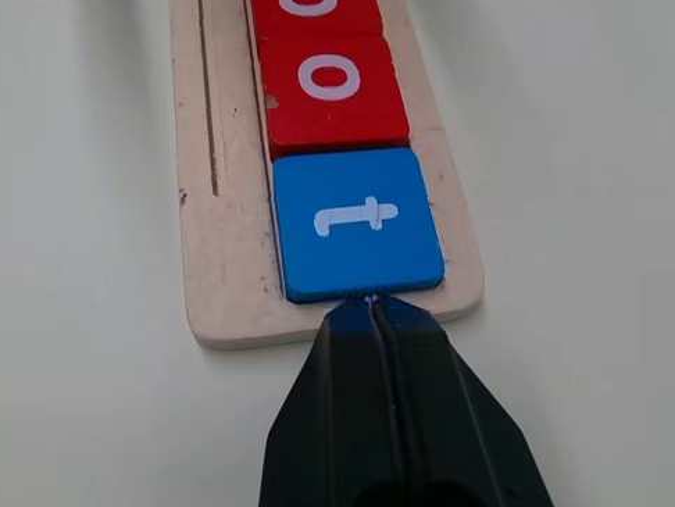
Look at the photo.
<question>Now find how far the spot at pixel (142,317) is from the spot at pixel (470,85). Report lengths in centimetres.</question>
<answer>10.1 cm.</answer>
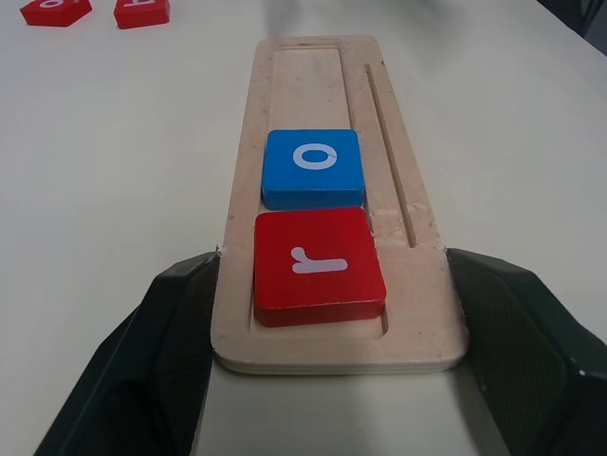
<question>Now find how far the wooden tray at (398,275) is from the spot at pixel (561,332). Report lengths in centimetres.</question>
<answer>3.8 cm.</answer>
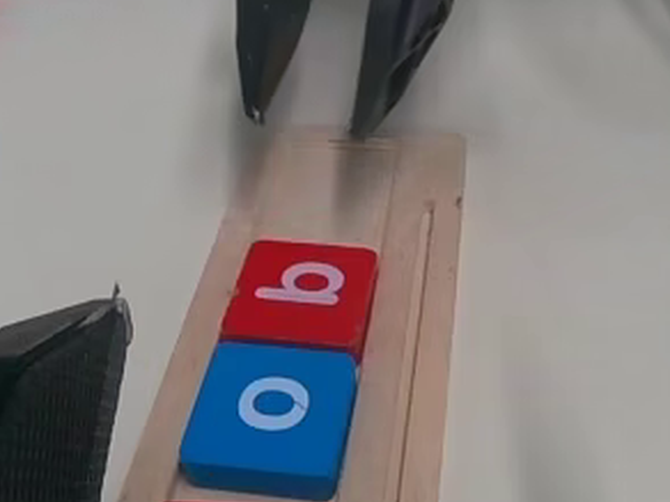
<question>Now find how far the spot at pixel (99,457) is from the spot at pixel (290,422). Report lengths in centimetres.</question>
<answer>8.2 cm.</answer>
